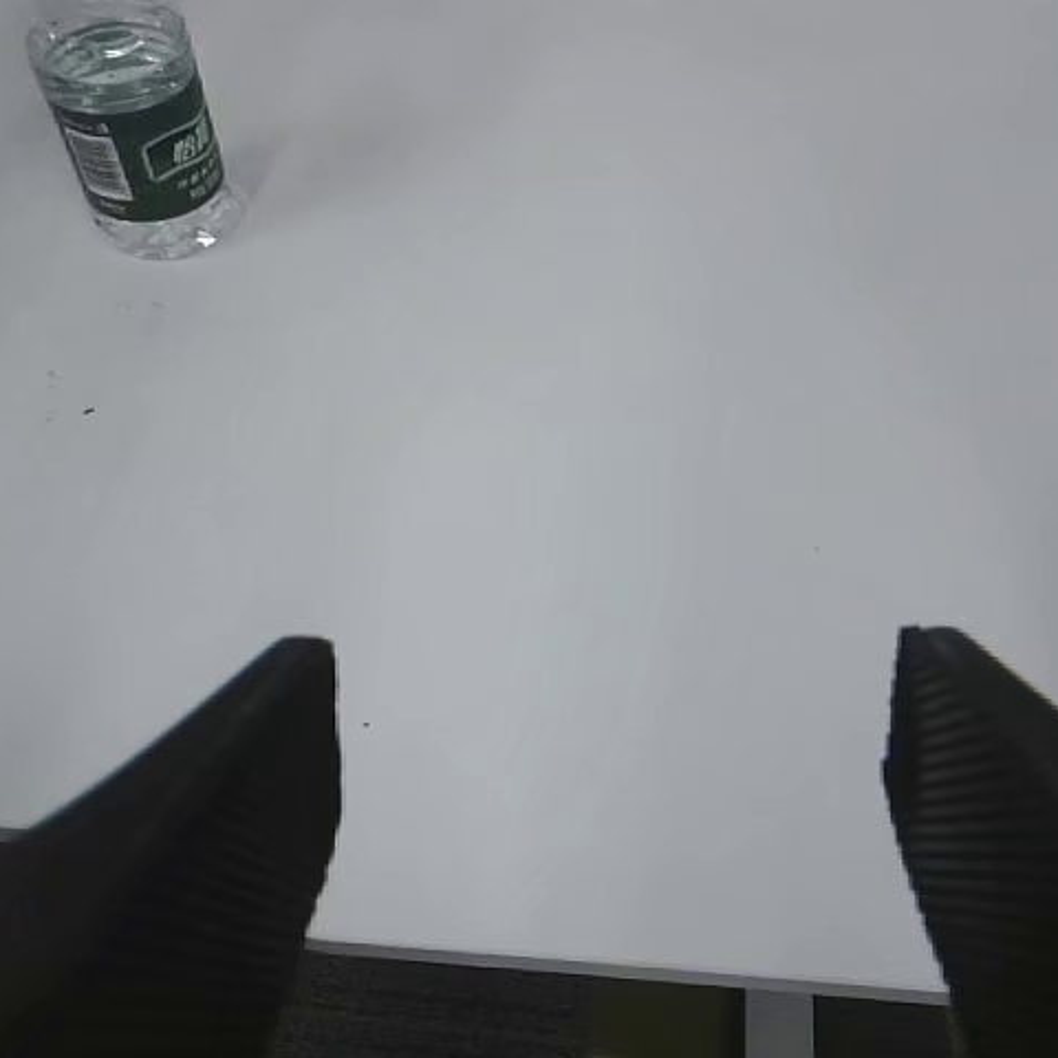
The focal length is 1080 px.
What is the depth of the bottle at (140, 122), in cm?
42.5
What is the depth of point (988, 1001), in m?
0.10
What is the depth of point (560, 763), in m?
0.35
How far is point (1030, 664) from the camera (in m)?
0.39
